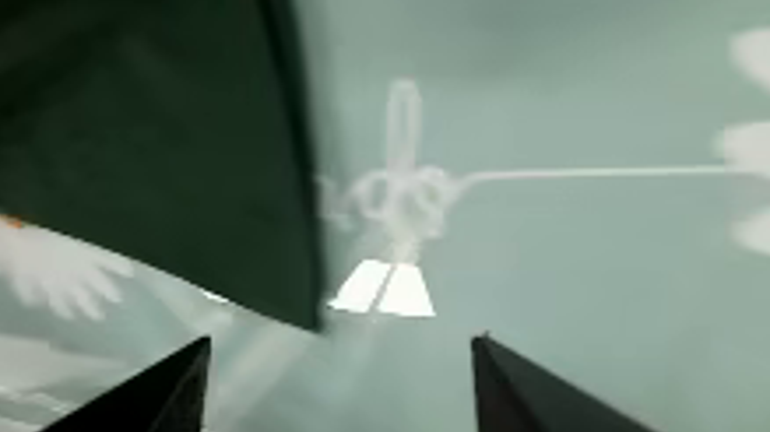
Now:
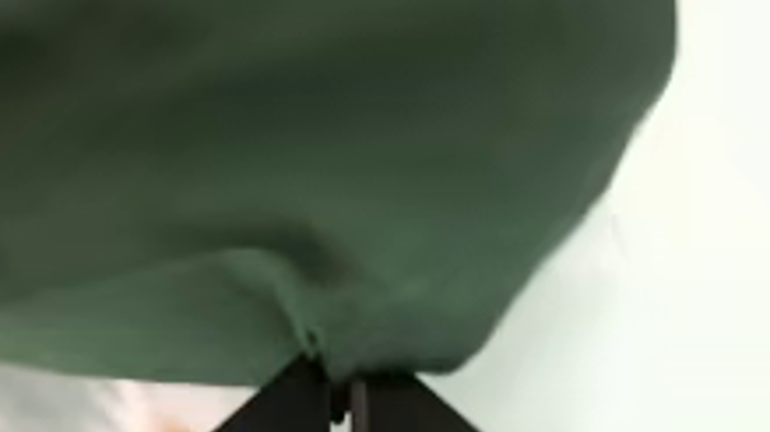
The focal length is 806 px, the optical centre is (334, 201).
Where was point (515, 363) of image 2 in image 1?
[362, 3]
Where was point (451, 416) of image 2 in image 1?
on the gripper
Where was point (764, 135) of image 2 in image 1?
out of view
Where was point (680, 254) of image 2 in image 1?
out of view
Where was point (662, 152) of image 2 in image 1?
out of view
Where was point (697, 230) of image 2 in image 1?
out of view
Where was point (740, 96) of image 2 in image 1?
out of view
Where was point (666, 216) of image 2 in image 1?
out of view
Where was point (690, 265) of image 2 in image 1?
out of view
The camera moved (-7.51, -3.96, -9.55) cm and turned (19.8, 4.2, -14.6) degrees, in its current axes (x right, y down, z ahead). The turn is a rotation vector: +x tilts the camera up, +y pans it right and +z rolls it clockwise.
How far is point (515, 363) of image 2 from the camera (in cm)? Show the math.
Same point in image 1: (362, 3)
Lens distortion: small
Without the rotation = (362, 3) rotated by (-19.8, -4.2, 14.6) degrees = (316, 289)
Shift in x = 316 - 515 = -199 px
Pixels from centre = 316 - 334 = -18 px
Depth = (focal length * move right - pixels from centre * move ahead) / shift = (806 * (-7.51) - (-18) * (-9.55)) / (-199) = (-6053.06 - 171.9) / (-199) = -6224.96 / (-199) = 31.3 cm
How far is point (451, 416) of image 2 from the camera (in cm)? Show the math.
Same point in image 1: it moves with the camera, so can't triangulate
Depth by eye ≈ 14.6 cm
